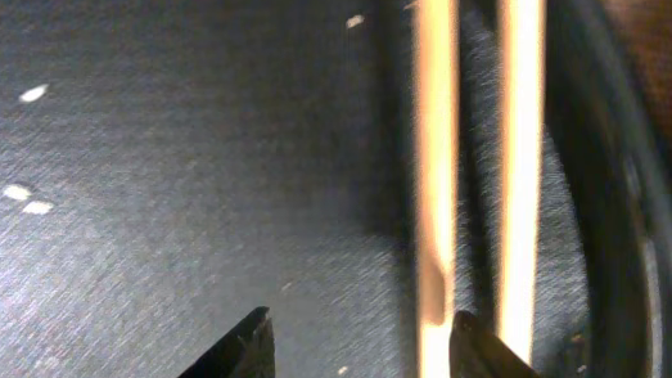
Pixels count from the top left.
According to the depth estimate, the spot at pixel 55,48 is 11.1 cm from the camera.
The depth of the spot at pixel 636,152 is 8.9 cm.
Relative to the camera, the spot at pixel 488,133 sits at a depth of 10.4 cm.
